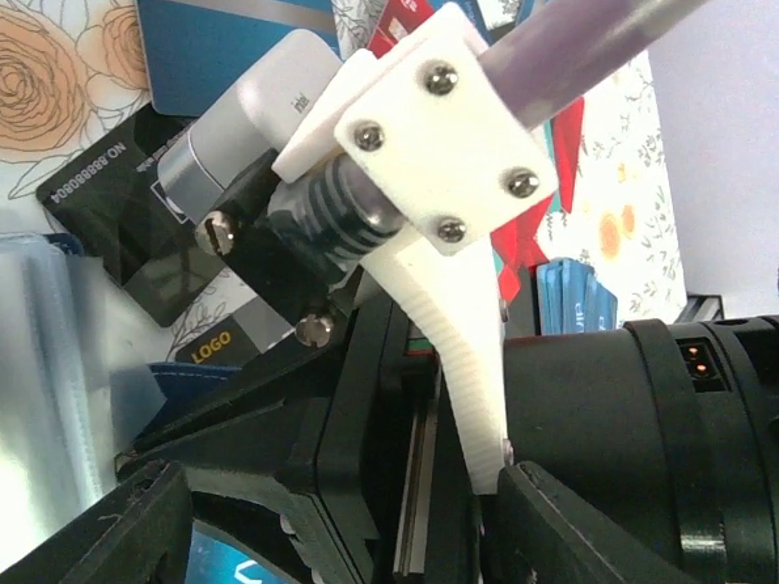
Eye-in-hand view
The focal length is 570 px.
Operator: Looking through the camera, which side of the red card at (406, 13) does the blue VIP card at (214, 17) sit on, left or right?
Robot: left
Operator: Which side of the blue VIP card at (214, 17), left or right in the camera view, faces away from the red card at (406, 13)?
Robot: left
